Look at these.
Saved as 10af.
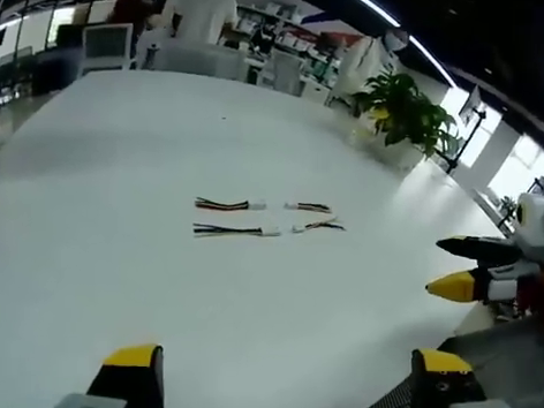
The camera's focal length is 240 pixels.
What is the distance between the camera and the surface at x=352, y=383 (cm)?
16.1

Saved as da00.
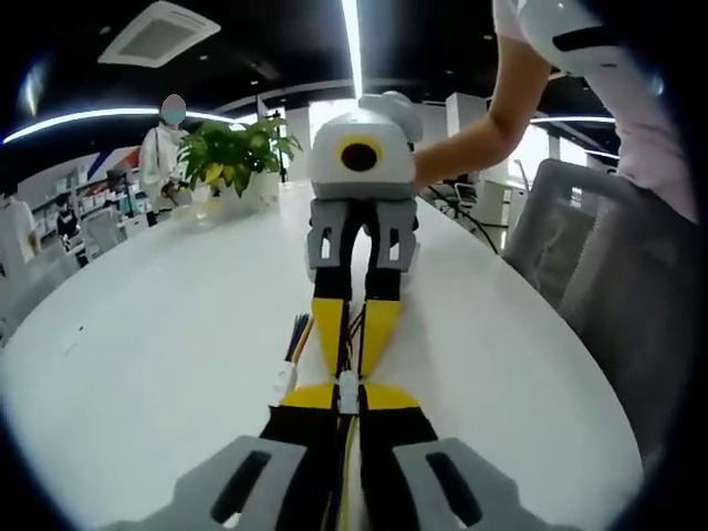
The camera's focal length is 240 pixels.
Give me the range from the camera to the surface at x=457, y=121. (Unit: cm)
382.4

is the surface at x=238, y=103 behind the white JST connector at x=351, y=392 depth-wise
yes

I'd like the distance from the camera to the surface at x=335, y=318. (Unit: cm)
14.1

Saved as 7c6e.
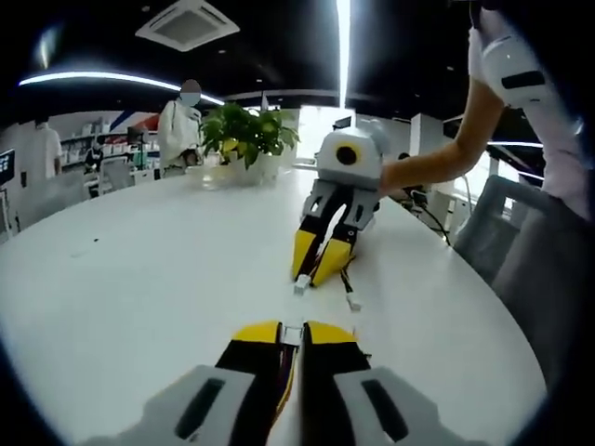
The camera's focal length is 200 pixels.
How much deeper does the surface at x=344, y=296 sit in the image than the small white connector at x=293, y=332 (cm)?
5.4

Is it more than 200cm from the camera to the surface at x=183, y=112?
no

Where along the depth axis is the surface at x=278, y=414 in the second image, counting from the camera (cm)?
7.1

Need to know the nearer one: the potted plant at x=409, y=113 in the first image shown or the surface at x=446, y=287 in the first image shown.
surface at x=446, y=287 in the first image shown

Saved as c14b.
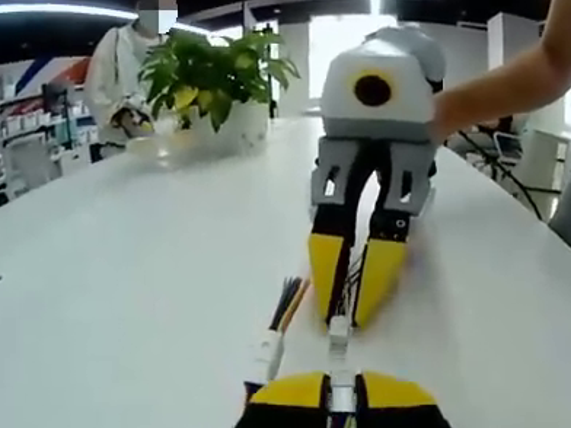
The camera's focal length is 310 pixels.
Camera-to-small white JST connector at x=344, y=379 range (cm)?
10.8

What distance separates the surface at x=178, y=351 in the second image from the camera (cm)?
15.0

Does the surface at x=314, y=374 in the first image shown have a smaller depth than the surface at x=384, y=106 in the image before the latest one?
yes

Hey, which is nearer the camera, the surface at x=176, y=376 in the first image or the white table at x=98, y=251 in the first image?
surface at x=176, y=376 in the first image

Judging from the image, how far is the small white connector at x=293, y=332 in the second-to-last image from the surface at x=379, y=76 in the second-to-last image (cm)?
473.7

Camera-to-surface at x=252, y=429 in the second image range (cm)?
10.1

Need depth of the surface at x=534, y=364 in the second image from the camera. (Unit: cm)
12.4

